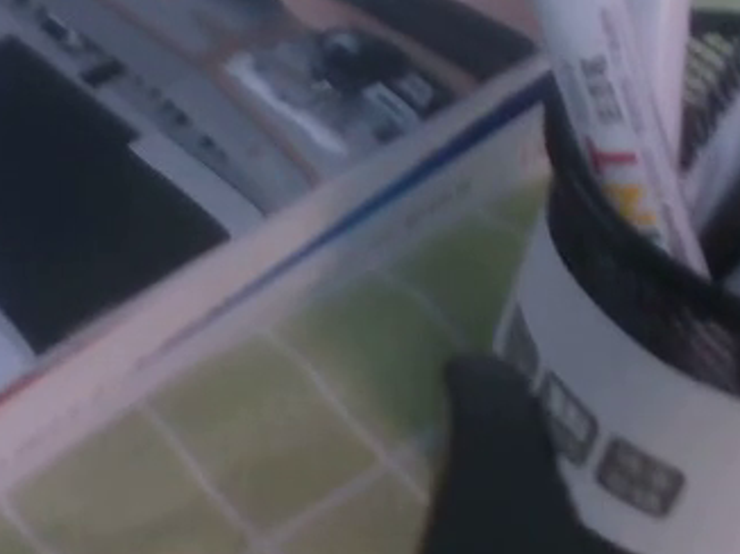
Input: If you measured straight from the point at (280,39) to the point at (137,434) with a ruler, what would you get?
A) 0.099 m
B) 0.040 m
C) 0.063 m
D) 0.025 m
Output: A)
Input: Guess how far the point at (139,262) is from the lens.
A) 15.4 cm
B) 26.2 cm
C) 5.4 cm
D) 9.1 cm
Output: B)
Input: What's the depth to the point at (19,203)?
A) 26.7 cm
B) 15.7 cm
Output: A)
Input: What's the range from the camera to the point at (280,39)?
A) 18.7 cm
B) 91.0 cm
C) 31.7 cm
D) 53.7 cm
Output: C)
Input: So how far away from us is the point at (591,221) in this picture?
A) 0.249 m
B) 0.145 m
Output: A)
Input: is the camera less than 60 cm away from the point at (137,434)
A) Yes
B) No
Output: A)
